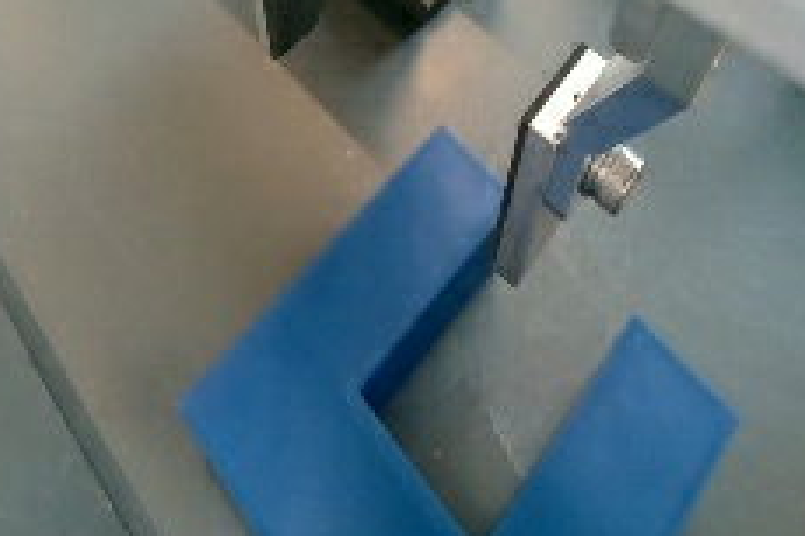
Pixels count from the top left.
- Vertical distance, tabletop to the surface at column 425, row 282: 30 mm
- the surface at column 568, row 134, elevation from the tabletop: 81 mm
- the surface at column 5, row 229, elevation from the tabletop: 0 mm
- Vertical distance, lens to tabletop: 162 mm
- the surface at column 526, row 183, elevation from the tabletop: 68 mm
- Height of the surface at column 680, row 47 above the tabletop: 102 mm
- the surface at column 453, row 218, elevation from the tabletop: 30 mm
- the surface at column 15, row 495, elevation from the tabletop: 22 mm
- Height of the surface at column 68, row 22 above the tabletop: 0 mm
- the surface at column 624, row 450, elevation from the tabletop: 30 mm
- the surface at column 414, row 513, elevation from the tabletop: 30 mm
